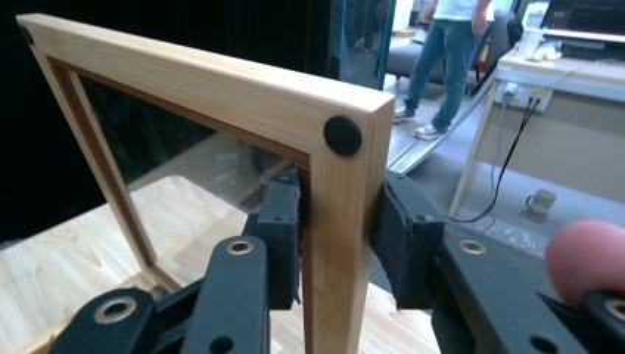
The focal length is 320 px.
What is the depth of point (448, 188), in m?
1.78
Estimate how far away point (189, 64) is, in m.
0.10
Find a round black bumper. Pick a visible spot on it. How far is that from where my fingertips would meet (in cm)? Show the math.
Where the fingertips would meet: at (337, 195), depth: about 11.2 cm
Round black bumper: at (342, 136), depth: about 7.8 cm
Ahead = object depth - fingertip depth = 7.8 - 11.2 = -3.4 cm
Right of the fingertips: about -0.1 cm
Down from the fingertips: about -1.6 cm
Distance = sqrt(ahead^2 + right^2 + down^2) = sqrt((-3.4)^2 + (-0.1)^2 + (-1.6)^2) = 3.8 cm
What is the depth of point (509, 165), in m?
1.31
